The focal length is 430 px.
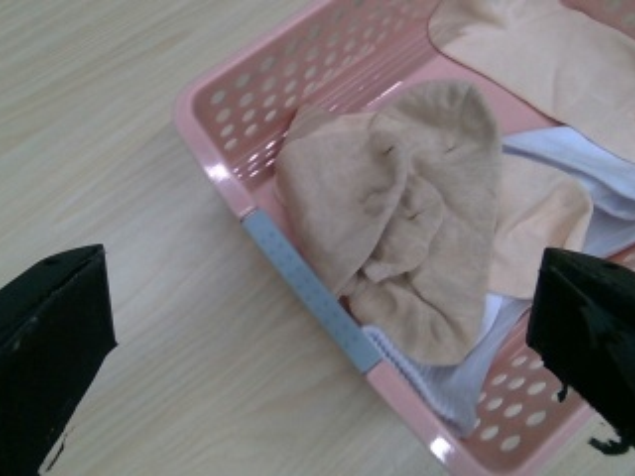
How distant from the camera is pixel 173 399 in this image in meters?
0.238

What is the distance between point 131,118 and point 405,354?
0.223 metres

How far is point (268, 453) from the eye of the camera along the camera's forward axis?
237 millimetres

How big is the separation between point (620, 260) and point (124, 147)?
1.009ft

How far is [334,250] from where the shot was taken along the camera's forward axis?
224mm

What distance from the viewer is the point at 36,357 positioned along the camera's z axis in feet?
0.205

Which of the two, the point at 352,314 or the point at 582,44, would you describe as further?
the point at 582,44

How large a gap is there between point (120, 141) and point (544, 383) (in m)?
0.273

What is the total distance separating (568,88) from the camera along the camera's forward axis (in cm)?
30.1

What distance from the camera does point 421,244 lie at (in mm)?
248

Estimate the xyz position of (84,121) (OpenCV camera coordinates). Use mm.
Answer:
(-154, -77, 271)

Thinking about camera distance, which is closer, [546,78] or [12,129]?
[12,129]

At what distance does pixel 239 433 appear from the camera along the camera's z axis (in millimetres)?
237

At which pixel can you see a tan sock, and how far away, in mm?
[399,213], 255 mm

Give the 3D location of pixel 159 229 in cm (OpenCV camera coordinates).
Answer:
(-9.8, -0.6, 25.9)

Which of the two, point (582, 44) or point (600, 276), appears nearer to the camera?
point (600, 276)

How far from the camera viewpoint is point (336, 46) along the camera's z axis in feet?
0.815

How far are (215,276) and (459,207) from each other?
0.148 meters

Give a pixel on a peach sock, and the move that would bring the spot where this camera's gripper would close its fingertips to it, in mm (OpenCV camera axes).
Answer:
(574,68), offset (173, -122, 191)
